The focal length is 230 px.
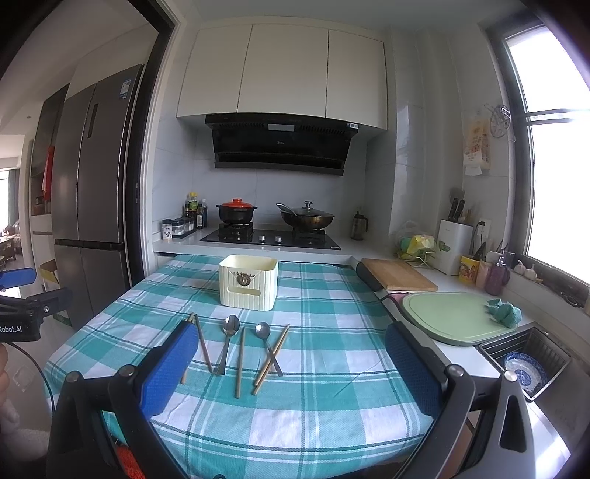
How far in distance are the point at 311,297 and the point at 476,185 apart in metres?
0.959

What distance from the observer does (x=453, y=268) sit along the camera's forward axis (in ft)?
2.814

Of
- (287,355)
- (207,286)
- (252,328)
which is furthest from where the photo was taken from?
(207,286)

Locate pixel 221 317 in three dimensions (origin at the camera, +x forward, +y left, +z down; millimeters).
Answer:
(582, 189, 170)

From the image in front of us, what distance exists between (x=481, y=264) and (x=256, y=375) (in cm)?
96.0

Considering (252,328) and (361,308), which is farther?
(361,308)

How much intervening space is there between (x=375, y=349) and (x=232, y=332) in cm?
34.4

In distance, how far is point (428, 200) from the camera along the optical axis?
40.81 inches

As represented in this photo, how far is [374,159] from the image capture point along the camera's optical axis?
4.399 feet

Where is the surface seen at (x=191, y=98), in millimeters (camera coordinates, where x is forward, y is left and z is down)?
(1015, 589, -928)

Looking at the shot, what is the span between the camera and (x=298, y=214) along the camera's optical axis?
1207mm

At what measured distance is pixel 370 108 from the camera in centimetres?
107.3

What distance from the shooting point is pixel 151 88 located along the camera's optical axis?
0.745 metres

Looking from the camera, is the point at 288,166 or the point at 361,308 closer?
the point at 361,308

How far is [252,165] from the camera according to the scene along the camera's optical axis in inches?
56.71

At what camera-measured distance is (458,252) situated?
2.751ft

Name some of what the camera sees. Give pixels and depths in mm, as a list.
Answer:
- red-lidded pot (236,212): 1257 mm
- wooden cutting board (398,278): 745 mm
- chopsticks (240,361): 419 mm
- wok (305,217): 1218 mm
- stove (271,237): 1311 mm
- green mat (449,317): 479 mm

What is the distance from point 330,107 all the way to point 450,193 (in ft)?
2.638
